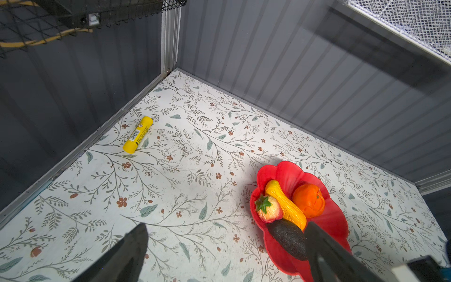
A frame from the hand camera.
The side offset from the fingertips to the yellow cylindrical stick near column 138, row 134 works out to 20.0 centimeters to the left.
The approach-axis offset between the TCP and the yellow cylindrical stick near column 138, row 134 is 27.7 centimeters.
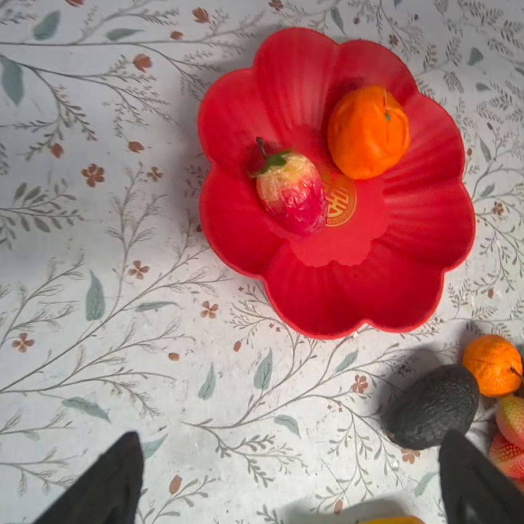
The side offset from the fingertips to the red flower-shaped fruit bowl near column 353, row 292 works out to 5.9 centimeters to the right.
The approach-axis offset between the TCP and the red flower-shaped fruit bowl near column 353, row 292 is 19.8 centimeters.
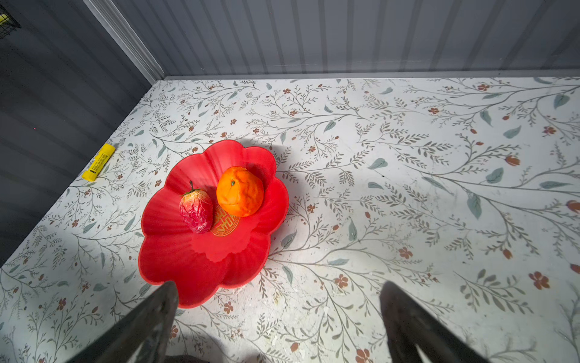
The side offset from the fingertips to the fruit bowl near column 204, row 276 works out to 10.9 centimeters to the left.
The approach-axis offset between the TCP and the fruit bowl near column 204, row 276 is 14.8 centimeters.
